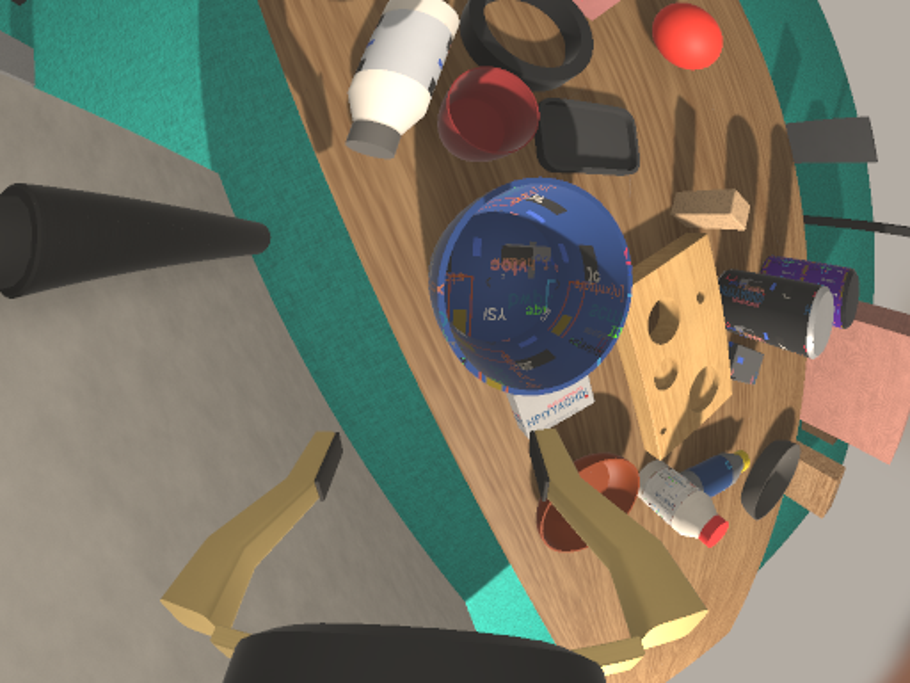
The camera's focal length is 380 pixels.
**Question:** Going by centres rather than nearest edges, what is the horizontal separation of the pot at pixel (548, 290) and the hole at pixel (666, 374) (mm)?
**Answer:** 174mm

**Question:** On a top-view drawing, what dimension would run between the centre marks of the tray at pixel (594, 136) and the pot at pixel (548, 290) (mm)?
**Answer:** 132mm

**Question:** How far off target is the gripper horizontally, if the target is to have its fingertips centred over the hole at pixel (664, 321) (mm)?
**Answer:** 212mm

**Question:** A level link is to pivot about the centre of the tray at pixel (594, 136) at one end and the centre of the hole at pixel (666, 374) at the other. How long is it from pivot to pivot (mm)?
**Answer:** 205mm

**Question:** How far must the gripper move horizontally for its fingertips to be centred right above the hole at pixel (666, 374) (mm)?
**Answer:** 225mm

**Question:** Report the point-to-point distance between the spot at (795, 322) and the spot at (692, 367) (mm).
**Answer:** 108mm

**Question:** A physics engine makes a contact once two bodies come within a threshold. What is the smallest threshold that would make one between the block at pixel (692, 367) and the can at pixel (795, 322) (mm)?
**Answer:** 8mm

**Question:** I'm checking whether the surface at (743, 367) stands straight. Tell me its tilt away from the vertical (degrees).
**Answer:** 90 deg

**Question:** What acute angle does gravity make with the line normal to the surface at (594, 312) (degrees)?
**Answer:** 84 deg

